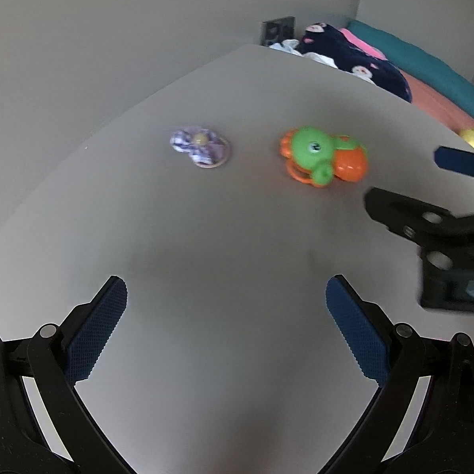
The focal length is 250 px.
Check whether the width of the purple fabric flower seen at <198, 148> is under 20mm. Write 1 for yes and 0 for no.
0

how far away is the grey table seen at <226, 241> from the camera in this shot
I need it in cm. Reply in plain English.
From the viewpoint of this photo, the grey table seen at <226, 241> is 14.8cm away.

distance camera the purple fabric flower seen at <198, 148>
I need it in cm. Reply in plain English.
The purple fabric flower seen at <198, 148> is at a depth of 17.5cm.

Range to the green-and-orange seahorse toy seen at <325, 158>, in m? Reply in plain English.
The green-and-orange seahorse toy seen at <325, 158> is at a depth of 0.157m.

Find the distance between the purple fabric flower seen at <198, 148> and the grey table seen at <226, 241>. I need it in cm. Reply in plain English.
Going straight from the purple fabric flower seen at <198, 148> to the grey table seen at <226, 241> covers 7.4cm.

